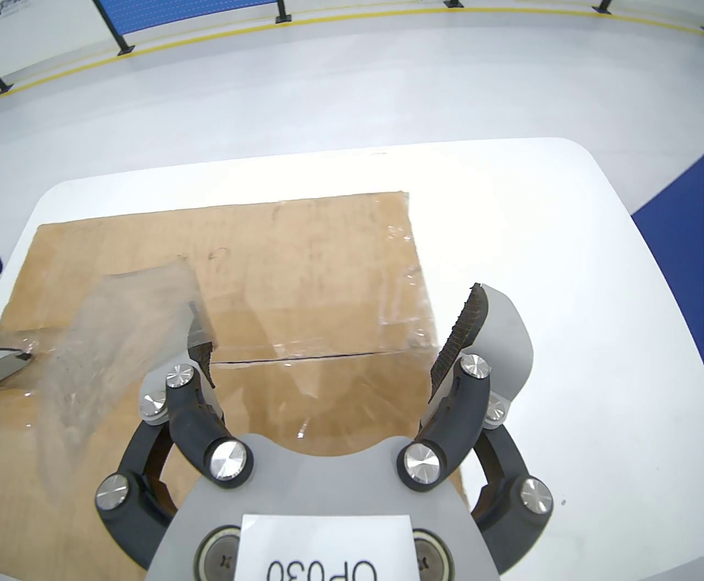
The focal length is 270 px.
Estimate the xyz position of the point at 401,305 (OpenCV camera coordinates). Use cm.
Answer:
(3.9, 1.3, 16.5)

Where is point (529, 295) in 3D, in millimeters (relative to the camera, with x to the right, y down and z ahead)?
(243, 15, 324)

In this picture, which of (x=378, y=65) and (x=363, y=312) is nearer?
(x=363, y=312)

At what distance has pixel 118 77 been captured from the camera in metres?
1.833

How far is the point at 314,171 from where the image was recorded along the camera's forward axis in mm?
432

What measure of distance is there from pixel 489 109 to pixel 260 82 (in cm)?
141.9

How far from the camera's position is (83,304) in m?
0.181

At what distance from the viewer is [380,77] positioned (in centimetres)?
159.5

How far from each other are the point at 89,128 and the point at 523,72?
281.3 cm

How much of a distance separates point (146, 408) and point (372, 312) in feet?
0.390

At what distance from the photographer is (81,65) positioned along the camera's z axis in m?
1.931

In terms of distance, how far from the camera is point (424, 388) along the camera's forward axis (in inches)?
5.89

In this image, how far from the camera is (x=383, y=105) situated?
1483 millimetres

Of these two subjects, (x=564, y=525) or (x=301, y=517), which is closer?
(x=301, y=517)

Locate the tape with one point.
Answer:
[33,343]

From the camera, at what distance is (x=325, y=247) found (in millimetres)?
187

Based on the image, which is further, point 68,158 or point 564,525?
point 68,158

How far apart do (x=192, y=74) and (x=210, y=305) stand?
2359mm
